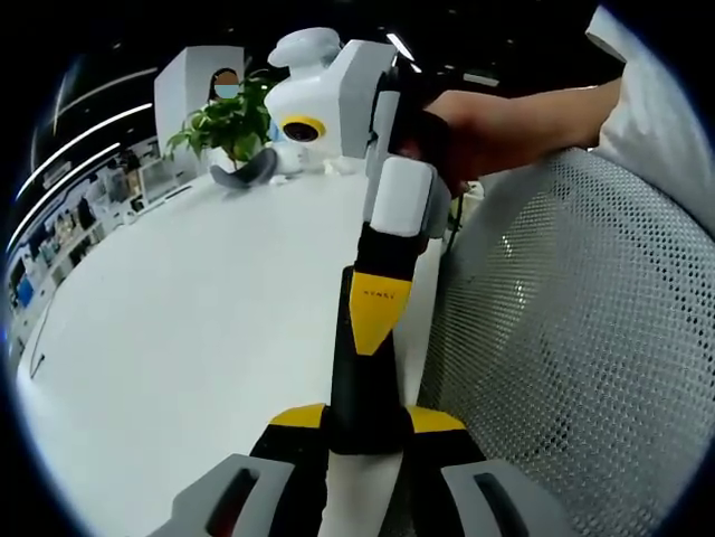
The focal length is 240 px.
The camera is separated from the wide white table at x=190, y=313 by 18 cm.
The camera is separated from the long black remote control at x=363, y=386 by 12 cm.
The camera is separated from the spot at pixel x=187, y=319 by 17 cm.
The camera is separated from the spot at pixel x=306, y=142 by 12 cm.
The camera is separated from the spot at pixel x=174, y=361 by 14 cm.
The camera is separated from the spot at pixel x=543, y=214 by 12 cm.
